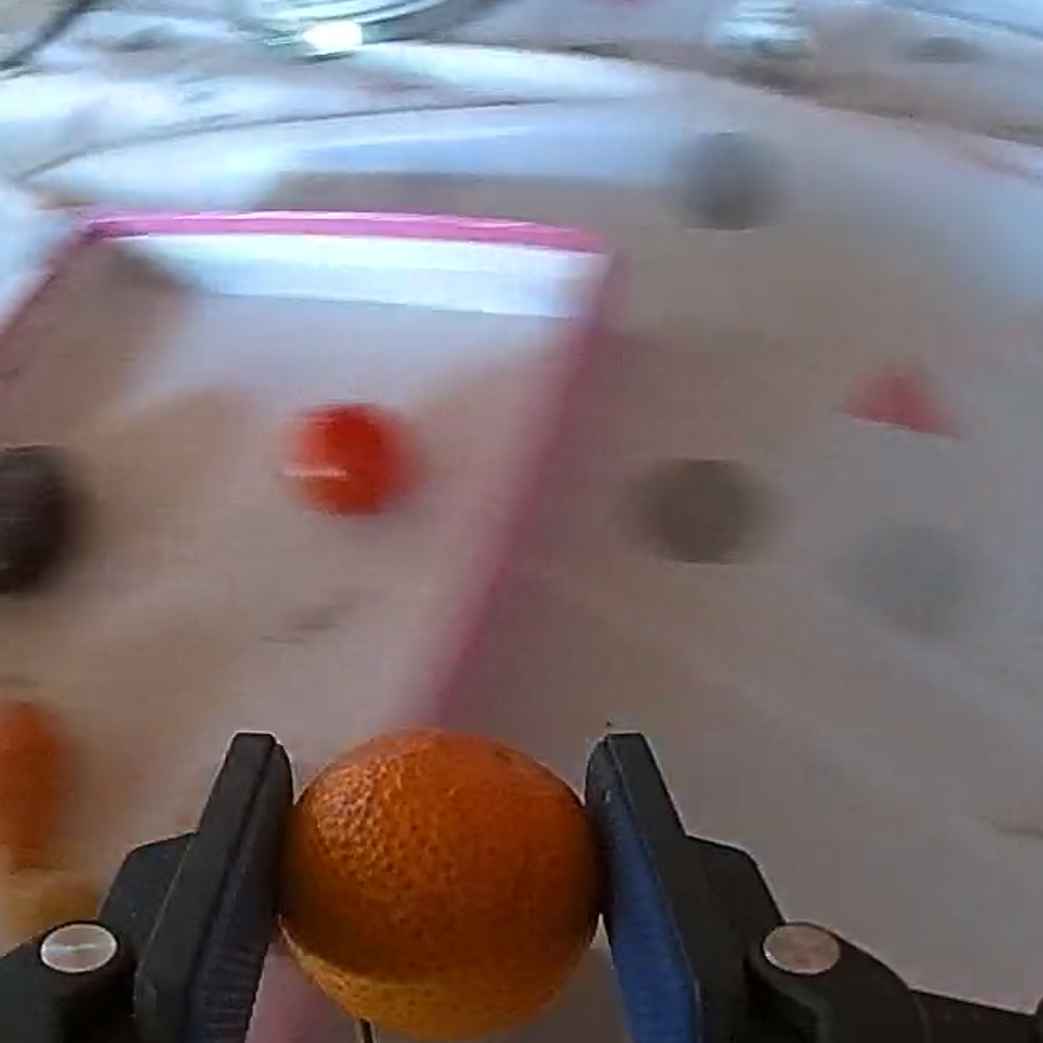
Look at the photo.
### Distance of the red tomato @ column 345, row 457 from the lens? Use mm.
239 mm

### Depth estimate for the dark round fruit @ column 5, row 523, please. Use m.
0.25 m

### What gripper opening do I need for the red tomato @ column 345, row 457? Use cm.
3 cm

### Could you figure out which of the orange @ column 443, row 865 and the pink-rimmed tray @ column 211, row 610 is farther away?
The pink-rimmed tray

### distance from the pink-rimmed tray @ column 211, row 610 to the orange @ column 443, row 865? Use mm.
159 mm

